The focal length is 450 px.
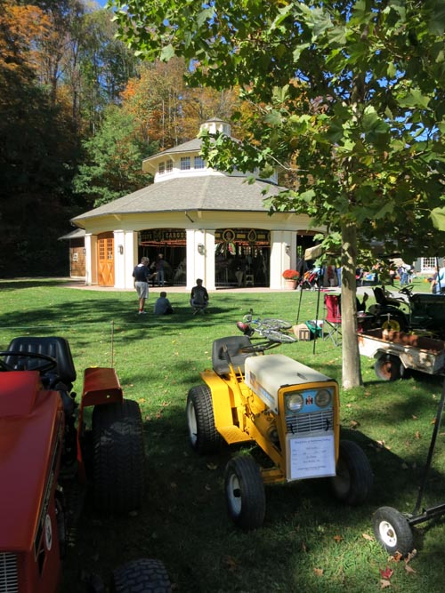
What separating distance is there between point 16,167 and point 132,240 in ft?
68.0

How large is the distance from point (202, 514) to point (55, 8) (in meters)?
53.0

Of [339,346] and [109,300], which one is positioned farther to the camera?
[109,300]

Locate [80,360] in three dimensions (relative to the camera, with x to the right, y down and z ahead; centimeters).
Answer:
(-246, 111, 774)

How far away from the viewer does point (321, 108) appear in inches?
253

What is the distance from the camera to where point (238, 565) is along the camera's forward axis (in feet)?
9.11

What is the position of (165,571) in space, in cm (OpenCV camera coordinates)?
(-26, 125, 204)

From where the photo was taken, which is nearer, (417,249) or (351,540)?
(351,540)

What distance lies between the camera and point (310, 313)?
13.7 meters

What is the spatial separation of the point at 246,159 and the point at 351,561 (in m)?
4.73

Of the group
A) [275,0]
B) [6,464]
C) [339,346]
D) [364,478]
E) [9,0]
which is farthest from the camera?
[9,0]

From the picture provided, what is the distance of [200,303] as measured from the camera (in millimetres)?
13234

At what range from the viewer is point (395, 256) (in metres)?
6.07

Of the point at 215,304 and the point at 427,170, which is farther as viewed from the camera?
the point at 215,304

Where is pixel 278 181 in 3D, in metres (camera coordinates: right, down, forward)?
(3.18, -6.57, 25.52)

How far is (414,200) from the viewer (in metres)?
3.82

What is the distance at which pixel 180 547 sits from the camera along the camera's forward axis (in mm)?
2973

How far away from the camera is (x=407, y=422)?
5.02 metres

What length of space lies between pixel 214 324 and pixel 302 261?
45.2 ft

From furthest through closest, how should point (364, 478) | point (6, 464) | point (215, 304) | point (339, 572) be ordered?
1. point (215, 304)
2. point (364, 478)
3. point (339, 572)
4. point (6, 464)

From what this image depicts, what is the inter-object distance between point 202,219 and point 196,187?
12.2 ft

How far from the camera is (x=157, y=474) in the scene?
154 inches

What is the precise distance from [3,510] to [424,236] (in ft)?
16.2
